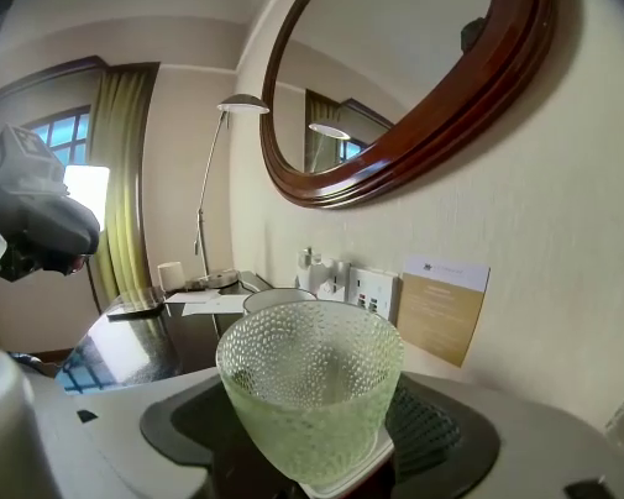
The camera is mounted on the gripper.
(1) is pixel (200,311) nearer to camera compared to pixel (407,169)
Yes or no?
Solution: No.
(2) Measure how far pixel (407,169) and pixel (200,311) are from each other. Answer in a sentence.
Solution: The distance of pixel (407,169) from pixel (200,311) is about 52 centimeters.
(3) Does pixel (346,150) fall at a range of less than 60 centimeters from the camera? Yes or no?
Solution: Yes.
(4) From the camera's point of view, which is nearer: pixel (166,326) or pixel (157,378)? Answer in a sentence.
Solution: Between pixel (166,326) and pixel (157,378), the one that comes first in depth is pixel (157,378).
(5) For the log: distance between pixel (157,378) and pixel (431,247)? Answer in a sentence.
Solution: A string stretched from pixel (157,378) to pixel (431,247) would measure 42 centimeters.
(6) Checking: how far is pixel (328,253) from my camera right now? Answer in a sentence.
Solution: Pixel (328,253) is at a depth of 36 centimeters.
